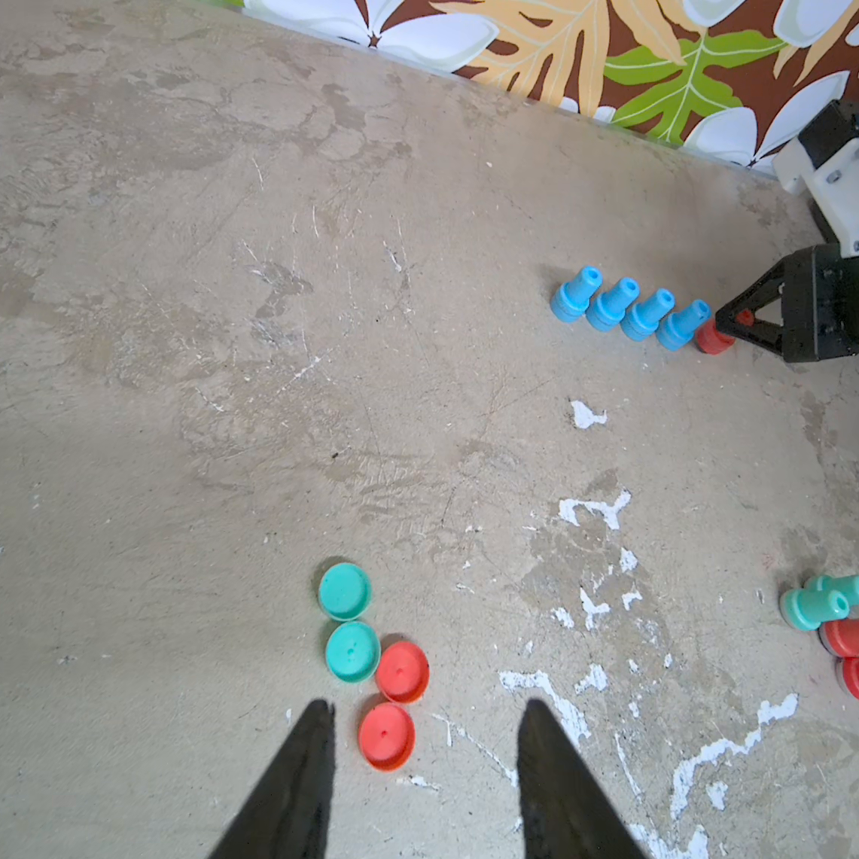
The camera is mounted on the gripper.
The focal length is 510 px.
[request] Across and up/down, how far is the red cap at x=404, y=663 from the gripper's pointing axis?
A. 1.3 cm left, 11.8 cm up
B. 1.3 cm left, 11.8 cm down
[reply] B
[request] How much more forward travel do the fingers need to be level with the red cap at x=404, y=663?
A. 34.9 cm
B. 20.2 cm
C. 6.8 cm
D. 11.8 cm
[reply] D
